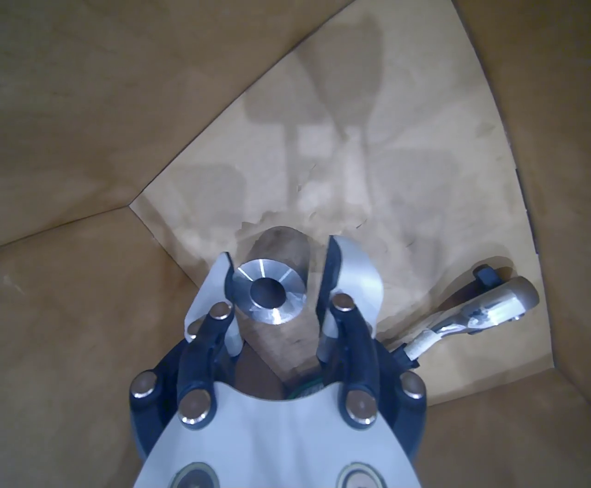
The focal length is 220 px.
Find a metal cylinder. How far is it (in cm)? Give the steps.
Pixel: (274, 287)
Opposite edges: (235, 271), (307, 277)
Apparent size = √((307 - 235)² + (277 - 271)²) = 72 px
True size ≈ 3.6 cm
Depth = focal length · true size / apparent size = 220 · 3.6 / 72 = 11.0 cm
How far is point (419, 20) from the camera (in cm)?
9.8
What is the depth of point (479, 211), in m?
0.130
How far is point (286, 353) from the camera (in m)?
0.197
